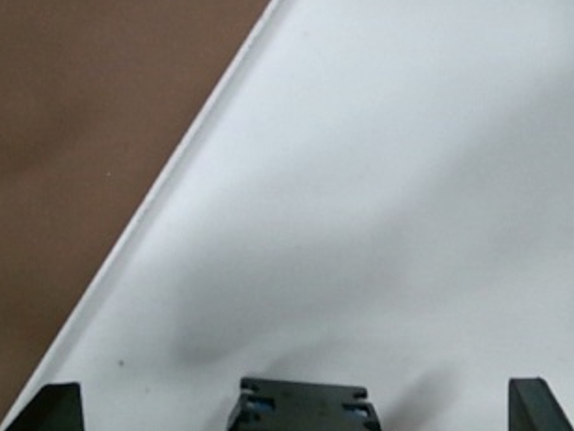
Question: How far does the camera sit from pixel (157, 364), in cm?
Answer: 18cm

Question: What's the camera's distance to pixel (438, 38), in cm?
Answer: 17cm

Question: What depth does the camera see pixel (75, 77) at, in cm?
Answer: 31cm

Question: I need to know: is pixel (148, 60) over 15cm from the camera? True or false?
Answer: True

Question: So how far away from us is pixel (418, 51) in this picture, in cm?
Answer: 17cm

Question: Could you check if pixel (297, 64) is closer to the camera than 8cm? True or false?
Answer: False

